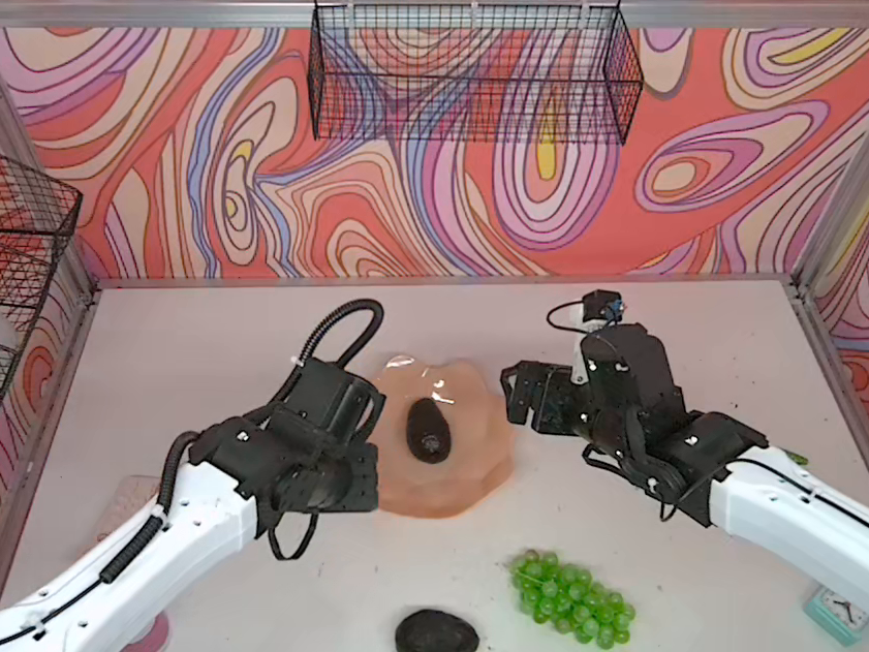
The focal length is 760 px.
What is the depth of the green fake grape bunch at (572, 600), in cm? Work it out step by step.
Actual span ≈ 14.9 cm
Endpoints: (510, 569), (633, 630)
Span in pixels = √((633 - 510)² + (630 - 569)²) = 137 px
Distance from the camera = focal length × actual span / span in pixels = 760 × 14.9 / 137 = 82.7 cm
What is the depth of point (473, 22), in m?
0.913
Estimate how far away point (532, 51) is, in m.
0.998
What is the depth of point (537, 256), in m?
1.252
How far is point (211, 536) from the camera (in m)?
0.514
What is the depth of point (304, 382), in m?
0.631
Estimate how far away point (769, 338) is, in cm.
118.5
